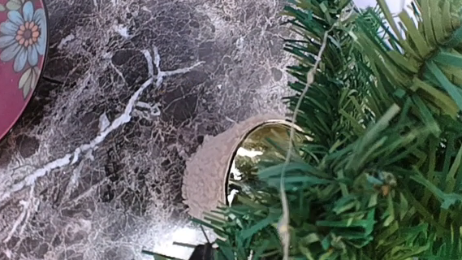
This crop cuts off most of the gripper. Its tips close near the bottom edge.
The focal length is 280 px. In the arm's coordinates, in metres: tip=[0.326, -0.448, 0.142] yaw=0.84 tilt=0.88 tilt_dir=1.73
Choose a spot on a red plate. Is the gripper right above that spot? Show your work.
Red plate: pixel (13, 45)
Where the gripper would land: (237, 254)
Offset right in the image ≈ -0.102 m
Offset up in the image ≈ 0.109 m
Image right, in the arm's axes = (cos(yaw), sin(yaw)) = (cos(0.84), sin(0.84)) = (0.667, 0.745)
Image up, in the arm's axes = (-sin(yaw), cos(yaw)) = (-0.745, 0.667)
Move = offset right × image right + offset up × image up = -0.102 × (0.667, 0.745) + 0.109 × (-0.745, 0.667) = (-0.149, -0.003) m
Goal = tip + move = (0.326, -0.448) + (-0.149, -0.003) = (0.177, -0.451) m
Distance to move = √((-0.149)² + (-0.003)²) = 0.149 m
Lined up (within 0.02 m)? 0.149 ≥ 0.02, so no
